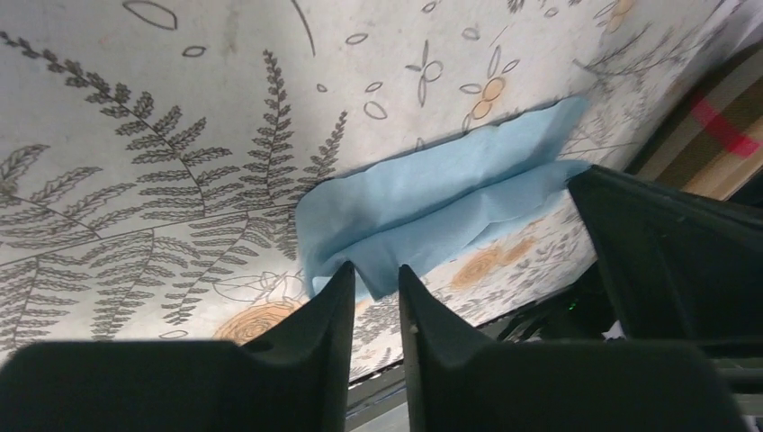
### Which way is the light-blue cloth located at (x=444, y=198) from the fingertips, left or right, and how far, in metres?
The left/right displacement of the light-blue cloth relative to the tool tip is 0.028m right.

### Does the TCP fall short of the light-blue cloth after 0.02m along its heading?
yes

